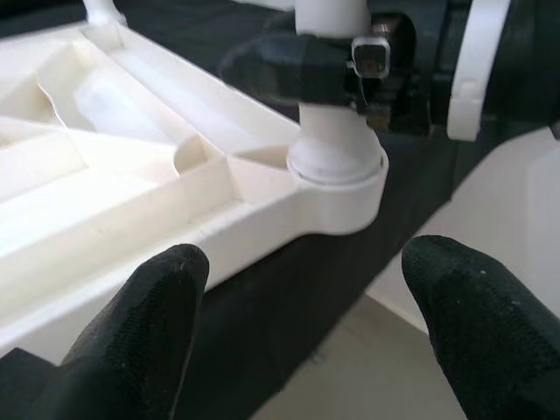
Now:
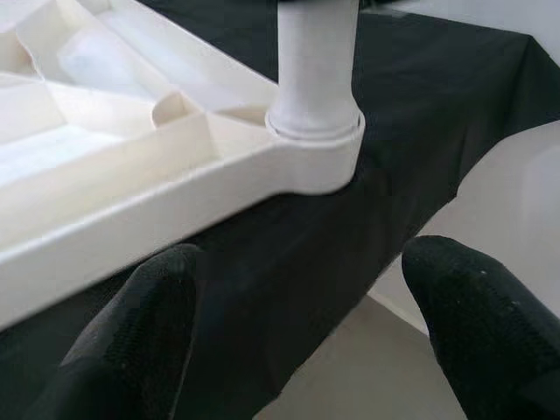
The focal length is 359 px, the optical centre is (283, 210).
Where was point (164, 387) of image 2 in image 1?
on the gripper
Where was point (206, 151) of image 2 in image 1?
[227, 193]
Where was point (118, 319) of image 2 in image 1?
on the gripper
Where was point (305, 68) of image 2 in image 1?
[328, 115]
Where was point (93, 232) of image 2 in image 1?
hidden
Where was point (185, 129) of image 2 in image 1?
[206, 174]
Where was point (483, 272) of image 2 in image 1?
on the gripper
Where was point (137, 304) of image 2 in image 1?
on the gripper
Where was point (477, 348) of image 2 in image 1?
on the gripper
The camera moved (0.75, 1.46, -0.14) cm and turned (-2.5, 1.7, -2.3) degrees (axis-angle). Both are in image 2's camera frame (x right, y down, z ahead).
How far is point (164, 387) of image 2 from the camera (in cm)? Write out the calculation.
In image 1: it moves with the camera, so can't triangulate
Depth ~ 6.9 cm
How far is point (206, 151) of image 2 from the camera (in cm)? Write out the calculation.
In image 1: (227, 193)
Lens distortion: small
Without the rotation = (227, 193) rotated by (2.5, -1.7, 2.3) degrees = (217, 175)
Shift in y = 175 - 151 = 24 px
Pixels from centre = 175 - 210 = -35 px
Depth = (focal length * move down - pixels from centre * move ahead) / shift = (359 * 1.46 - (-35) * (-0.14)) / 24 = (524.14 - 4.9) / 24 = 519.24 / 24 = 21.6 cm
